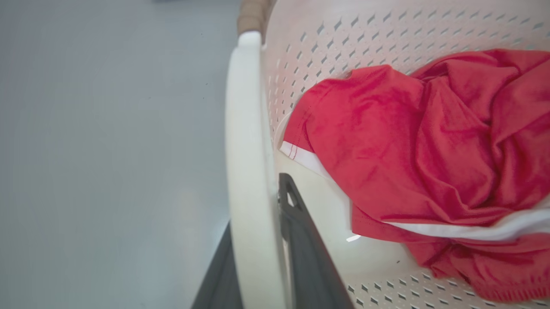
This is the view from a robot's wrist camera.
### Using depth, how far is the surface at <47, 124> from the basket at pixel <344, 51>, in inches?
approx. 20.7 in

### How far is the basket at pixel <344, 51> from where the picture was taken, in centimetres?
approx. 17.7 cm

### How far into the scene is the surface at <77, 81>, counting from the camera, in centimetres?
approx. 39.6 cm

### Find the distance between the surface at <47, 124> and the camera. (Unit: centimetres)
approx. 37.6 cm

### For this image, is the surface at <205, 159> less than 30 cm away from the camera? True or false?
false

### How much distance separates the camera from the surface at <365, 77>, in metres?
approx. 0.200 m

